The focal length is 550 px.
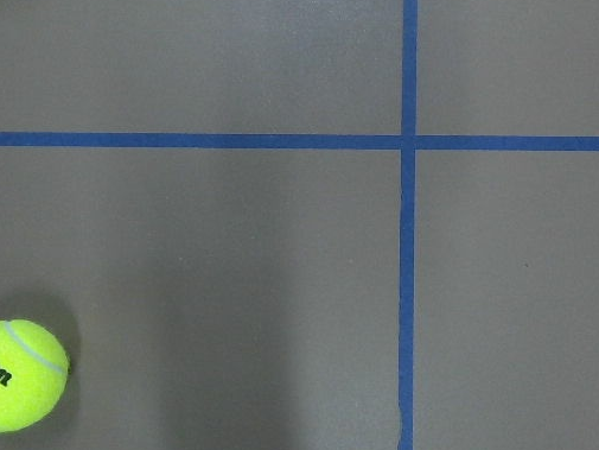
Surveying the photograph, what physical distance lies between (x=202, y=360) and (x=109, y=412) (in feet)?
0.244

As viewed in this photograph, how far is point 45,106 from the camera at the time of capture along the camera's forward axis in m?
0.397

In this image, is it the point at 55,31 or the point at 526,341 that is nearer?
the point at 526,341

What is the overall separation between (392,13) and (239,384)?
0.924 ft

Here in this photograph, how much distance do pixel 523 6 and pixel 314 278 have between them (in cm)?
24.1

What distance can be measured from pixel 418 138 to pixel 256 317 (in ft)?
0.554

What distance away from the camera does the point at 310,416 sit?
0.380m

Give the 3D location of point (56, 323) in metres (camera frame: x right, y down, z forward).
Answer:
(-0.171, 0.069, 0.392)

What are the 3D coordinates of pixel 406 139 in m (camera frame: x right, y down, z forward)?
(0.075, -0.060, 0.381)

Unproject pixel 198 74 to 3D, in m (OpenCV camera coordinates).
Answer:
(-0.072, -0.107, 0.391)

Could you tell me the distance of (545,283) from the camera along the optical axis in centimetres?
37.3

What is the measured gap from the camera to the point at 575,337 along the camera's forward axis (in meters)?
0.371

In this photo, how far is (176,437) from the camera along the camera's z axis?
0.385m

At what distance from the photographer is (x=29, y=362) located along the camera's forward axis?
33.7 centimetres

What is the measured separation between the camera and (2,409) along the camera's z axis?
0.328m

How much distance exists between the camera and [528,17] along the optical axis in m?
0.378

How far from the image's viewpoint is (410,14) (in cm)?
38.3

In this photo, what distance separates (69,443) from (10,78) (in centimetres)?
26.2

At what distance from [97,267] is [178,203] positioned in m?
0.073
